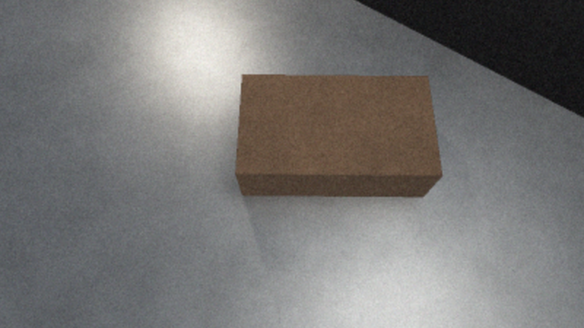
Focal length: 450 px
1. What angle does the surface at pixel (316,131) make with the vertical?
about 90°
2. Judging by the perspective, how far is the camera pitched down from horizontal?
about 69°
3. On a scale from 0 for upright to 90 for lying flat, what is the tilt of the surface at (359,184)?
about 0°
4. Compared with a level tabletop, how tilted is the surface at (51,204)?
about 0°
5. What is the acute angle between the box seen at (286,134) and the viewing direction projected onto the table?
about 90°
